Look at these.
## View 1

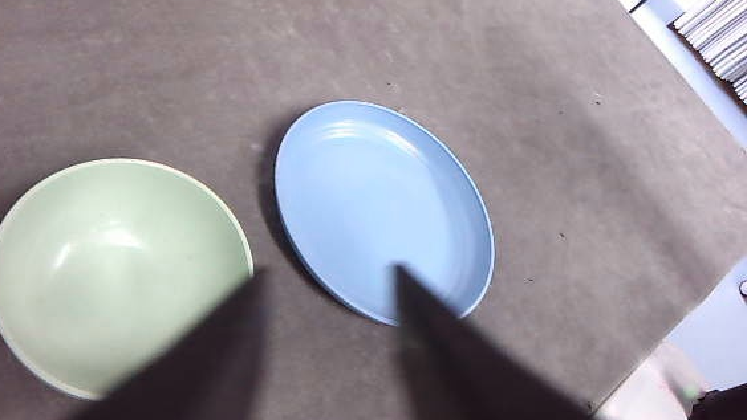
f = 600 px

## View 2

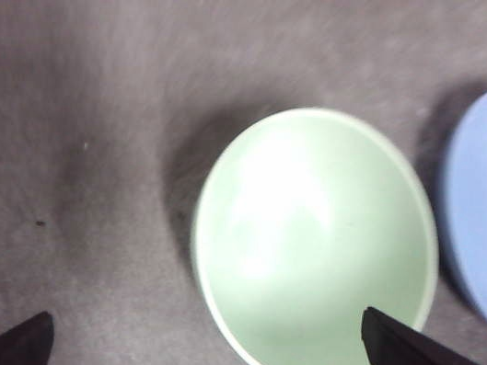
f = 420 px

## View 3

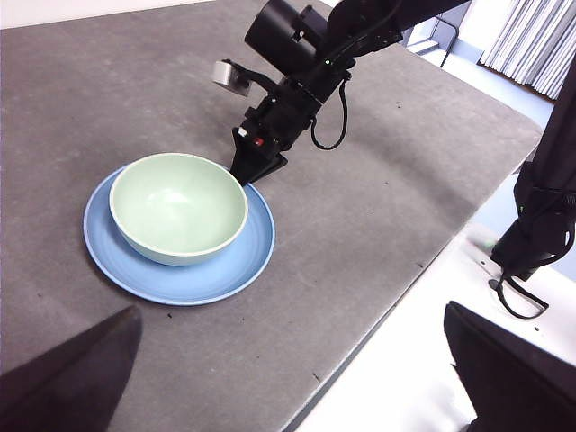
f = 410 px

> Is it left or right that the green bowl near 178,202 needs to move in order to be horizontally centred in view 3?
right
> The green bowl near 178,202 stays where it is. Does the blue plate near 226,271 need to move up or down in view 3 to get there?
up
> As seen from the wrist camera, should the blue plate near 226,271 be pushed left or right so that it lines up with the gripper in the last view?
right
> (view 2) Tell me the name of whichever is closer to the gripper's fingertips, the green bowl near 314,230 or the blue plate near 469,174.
green bowl
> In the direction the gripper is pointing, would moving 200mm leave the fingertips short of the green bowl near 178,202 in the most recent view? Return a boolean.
True
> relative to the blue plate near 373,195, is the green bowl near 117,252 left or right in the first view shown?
left
